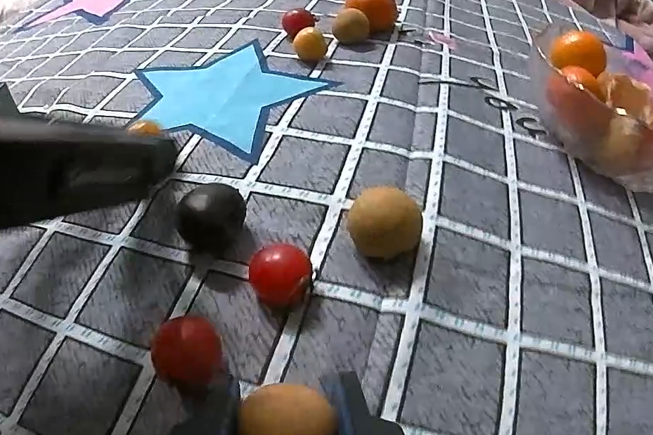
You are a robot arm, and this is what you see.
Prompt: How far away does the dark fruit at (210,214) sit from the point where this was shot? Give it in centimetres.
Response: ~15.0cm

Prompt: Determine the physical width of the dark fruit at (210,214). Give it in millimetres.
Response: ~26mm

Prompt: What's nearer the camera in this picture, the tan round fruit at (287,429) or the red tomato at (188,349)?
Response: the tan round fruit

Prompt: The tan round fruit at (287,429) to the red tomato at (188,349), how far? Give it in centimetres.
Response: ~4.0cm

